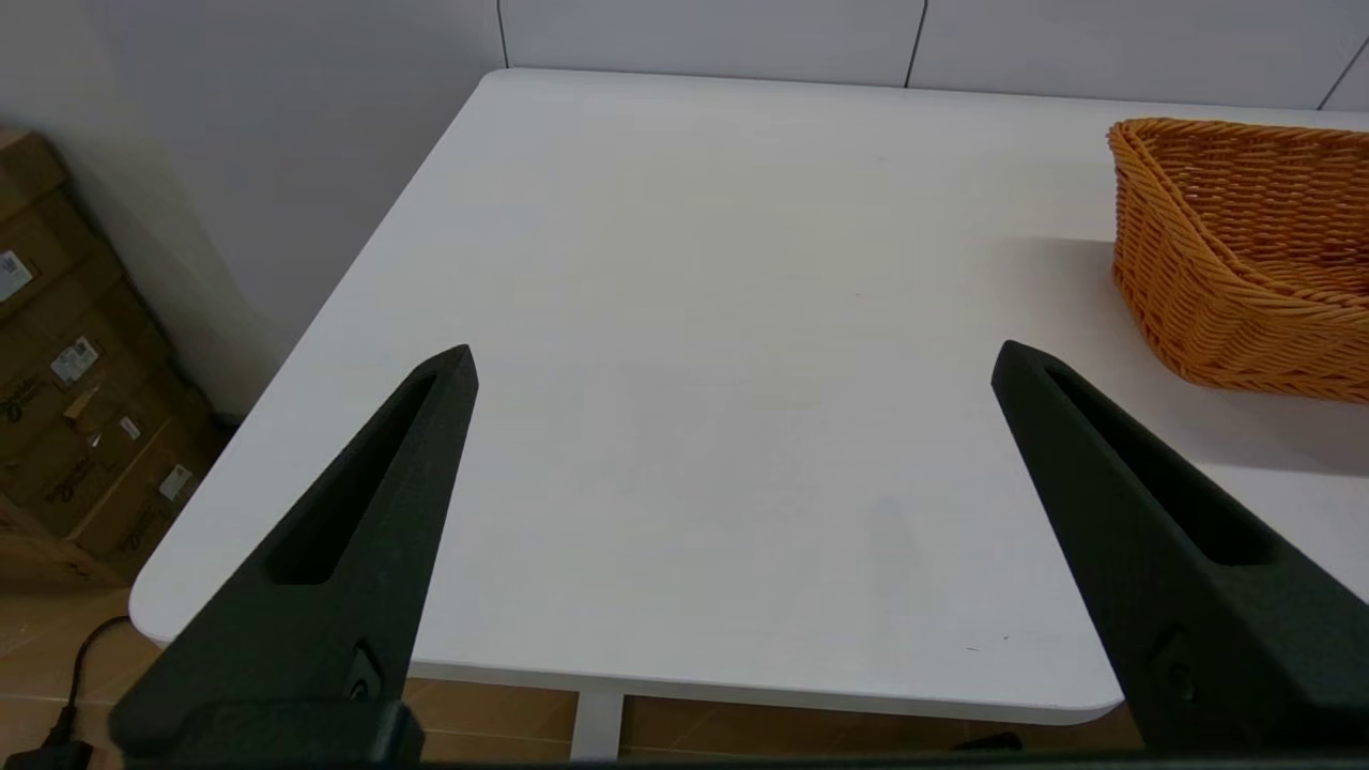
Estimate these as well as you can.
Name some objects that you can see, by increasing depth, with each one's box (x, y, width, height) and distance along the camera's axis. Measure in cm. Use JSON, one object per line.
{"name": "brown wicker basket", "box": [1109, 119, 260, 284], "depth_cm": 48.0}
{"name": "brown cardboard box", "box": [0, 191, 97, 130], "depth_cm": 80.3}
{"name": "brown cardboard box", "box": [0, 241, 122, 142], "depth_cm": 82.1}
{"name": "brown cardboard box", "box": [0, 368, 189, 170], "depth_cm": 86.2}
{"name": "brown cardboard box", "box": [0, 282, 170, 177], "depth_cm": 92.4}
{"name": "brown cardboard box", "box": [67, 418, 145, 164], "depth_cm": 99.1}
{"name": "brown cardboard box", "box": [63, 365, 147, 72], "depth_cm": 103.4}

